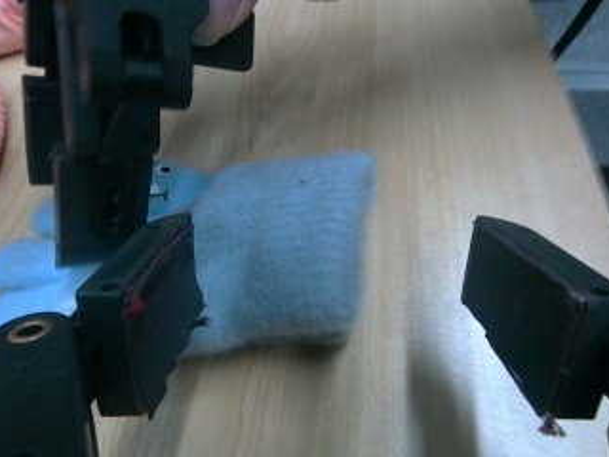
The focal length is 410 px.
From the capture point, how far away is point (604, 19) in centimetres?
131.9

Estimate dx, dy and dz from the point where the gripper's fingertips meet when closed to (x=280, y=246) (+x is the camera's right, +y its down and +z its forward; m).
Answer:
(-0.013, -0.003, 0.000)

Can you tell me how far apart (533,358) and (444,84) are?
0.148 m

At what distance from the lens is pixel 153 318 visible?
0.245 feet

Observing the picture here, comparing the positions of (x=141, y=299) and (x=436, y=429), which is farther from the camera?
(x=436, y=429)

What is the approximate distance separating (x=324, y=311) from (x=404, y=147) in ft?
0.320

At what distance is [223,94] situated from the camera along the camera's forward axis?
8.26 inches

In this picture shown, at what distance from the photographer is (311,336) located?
12.1 centimetres

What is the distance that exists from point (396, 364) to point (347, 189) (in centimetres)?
5.8

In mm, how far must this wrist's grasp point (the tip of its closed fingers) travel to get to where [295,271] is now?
13

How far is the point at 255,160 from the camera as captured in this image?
0.585ft

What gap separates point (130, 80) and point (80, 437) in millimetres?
53

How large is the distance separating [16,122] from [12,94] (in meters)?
0.031

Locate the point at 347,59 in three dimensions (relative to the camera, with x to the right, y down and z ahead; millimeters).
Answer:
(22, -87, 213)

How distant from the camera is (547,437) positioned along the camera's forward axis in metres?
0.104

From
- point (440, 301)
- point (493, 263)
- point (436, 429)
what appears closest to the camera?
point (493, 263)

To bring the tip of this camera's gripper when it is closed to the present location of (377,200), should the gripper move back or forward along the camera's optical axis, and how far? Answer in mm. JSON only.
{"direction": "forward", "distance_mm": 44}

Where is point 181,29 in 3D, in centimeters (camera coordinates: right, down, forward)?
(-2.1, -3.4, 7.0)

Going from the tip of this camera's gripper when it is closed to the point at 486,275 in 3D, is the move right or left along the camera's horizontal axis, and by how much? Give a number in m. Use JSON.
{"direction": "right", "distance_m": 0.033}

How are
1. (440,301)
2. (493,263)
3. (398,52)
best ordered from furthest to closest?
(398,52), (440,301), (493,263)

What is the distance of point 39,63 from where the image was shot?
118 millimetres

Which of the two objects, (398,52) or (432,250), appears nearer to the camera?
(432,250)

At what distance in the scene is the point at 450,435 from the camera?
0.110 m

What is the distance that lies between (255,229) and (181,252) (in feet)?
0.128

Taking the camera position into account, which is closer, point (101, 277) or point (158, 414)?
point (101, 277)

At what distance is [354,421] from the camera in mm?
114

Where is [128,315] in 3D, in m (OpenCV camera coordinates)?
(-0.028, 0.014, 0.066)
